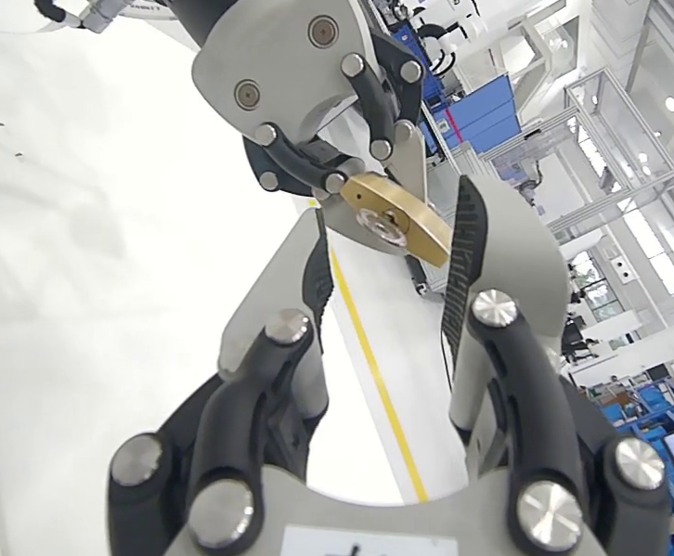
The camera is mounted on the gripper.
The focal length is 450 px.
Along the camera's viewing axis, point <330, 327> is 55.8cm out.
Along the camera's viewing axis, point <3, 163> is 28.8cm out.
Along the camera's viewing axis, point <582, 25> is 557.1cm out.
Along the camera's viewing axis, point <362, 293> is 250.5cm out.
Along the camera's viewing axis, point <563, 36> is 570.0cm out.
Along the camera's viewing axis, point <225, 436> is 7.2cm out.
